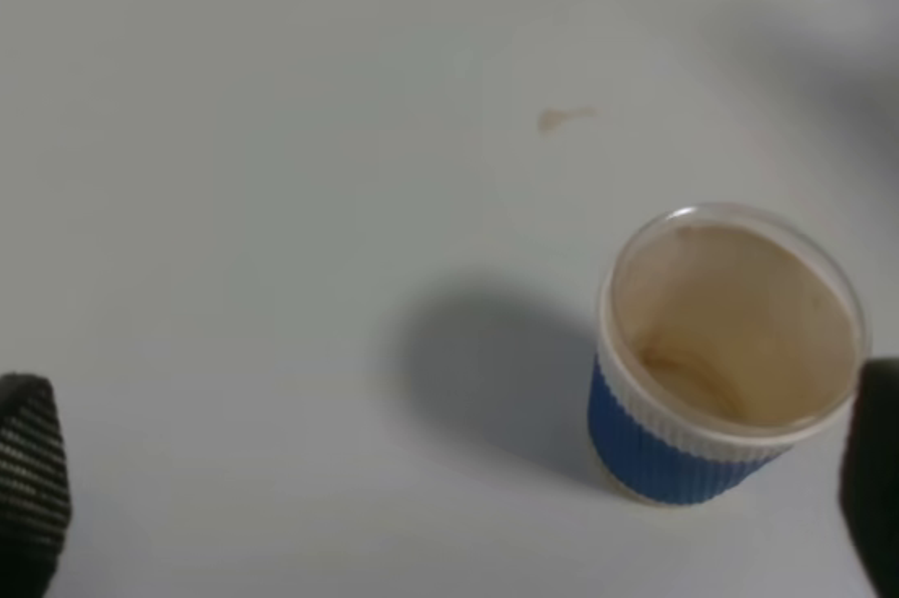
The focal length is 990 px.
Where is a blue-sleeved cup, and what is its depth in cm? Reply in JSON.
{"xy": [733, 342], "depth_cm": 32.0}
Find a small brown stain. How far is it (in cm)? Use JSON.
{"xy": [550, 119], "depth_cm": 42.4}
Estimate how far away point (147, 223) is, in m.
0.398
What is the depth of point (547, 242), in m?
0.388
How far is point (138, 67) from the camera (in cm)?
44.9
